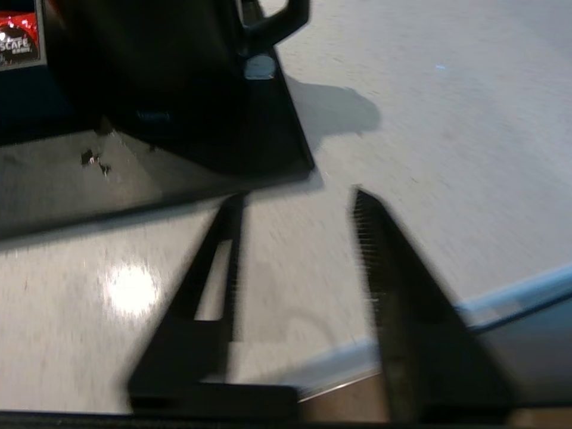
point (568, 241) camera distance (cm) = 29.8
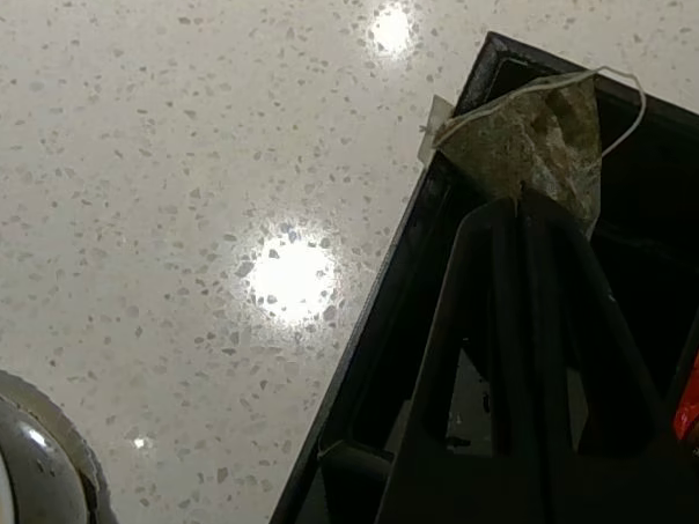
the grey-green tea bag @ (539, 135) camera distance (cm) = 17.3
